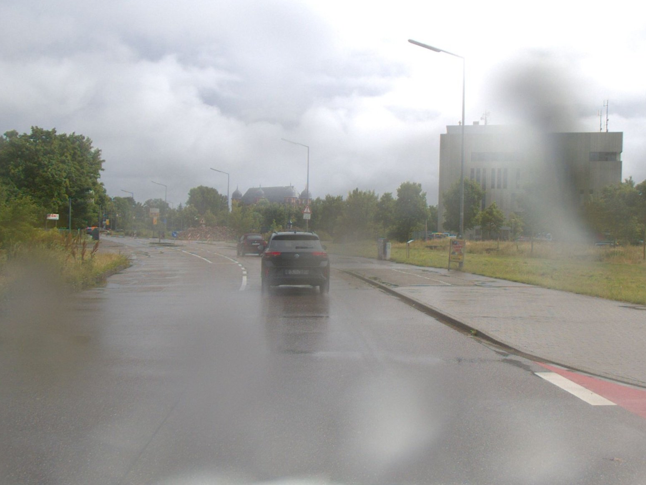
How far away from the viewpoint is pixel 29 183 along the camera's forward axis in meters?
59.1

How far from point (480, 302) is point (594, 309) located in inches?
91.7

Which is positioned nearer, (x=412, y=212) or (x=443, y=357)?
(x=443, y=357)

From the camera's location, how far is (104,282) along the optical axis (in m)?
24.1

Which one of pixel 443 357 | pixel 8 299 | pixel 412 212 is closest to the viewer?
pixel 443 357

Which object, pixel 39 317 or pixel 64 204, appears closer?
pixel 39 317

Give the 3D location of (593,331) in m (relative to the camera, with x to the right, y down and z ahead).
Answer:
(4.15, 1.30, 10.22)

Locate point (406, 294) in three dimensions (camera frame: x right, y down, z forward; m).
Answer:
(2.02, 1.21, 16.24)

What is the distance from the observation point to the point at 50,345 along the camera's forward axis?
1647 centimetres

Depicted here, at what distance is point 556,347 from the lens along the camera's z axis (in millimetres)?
9048

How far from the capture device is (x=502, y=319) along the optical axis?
11681 millimetres

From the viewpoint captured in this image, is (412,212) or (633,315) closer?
(633,315)

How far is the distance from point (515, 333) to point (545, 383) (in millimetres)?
3039

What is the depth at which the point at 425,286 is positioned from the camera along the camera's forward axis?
18440 mm

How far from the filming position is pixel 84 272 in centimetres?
2141

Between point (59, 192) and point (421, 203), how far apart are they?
3630cm

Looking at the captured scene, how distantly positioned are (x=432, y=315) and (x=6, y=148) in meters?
57.5

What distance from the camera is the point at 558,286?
60.9 ft

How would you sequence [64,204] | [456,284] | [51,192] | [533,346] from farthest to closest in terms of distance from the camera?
[64,204], [51,192], [456,284], [533,346]

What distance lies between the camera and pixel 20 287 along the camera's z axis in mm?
15046

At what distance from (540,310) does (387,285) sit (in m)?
7.05

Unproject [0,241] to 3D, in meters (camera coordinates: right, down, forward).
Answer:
(-9.90, -0.04, 21.02)

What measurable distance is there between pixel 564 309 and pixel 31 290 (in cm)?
1147
